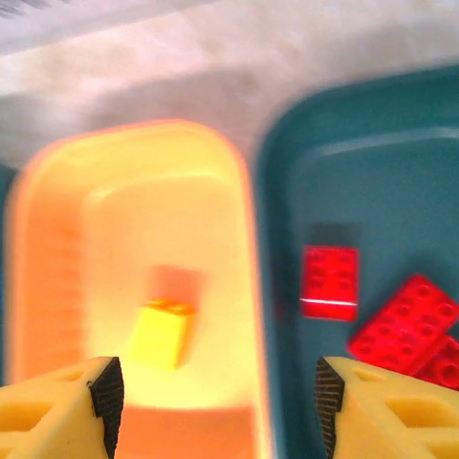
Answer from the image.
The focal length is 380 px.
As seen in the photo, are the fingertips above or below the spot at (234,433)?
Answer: In the photo, the fingertips are above the spot at (234,433).
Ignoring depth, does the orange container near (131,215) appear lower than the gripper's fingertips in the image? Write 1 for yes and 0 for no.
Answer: 0.
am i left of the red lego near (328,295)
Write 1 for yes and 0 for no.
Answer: 1
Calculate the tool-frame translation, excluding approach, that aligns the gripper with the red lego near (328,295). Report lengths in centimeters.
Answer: The in-plane displacement from the gripper axis to the red lego near (328,295) amounts to 7.1 centimeters right and 6.8 centimeters down.
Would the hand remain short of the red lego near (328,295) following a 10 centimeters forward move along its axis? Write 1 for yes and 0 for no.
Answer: 1
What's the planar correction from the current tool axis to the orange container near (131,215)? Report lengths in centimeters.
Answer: The gripper should go 6.9 centimeters left and 4.6 centimeters down.
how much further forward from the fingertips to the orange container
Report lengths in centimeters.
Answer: Roughly 21.1 centimeters.
